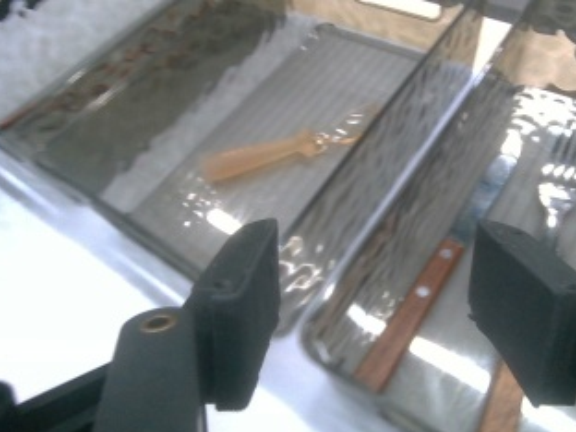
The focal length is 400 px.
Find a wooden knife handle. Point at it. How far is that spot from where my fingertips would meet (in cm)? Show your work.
Where the fingertips would meet: pixel (370, 245), depth ≈ 11.2 cm
Wooden knife handle: pixel (235, 161), depth ≈ 27.8 cm
Ahead = object depth - fingertip depth = 27.8 - 11.2 = 16.6 cm
Right of the fingertips ≈ -8.1 cm
Down from the fingertips ≈ -4.8 cm
Distance = √(ahead² + right² + down²) = √(16.6² + (-8.1)² + (-4.8)²) = 19.1 cm
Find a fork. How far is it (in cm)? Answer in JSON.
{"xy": [564, 170], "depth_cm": 26.2}
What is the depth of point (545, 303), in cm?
7.2
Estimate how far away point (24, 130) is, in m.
0.24
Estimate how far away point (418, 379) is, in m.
0.20
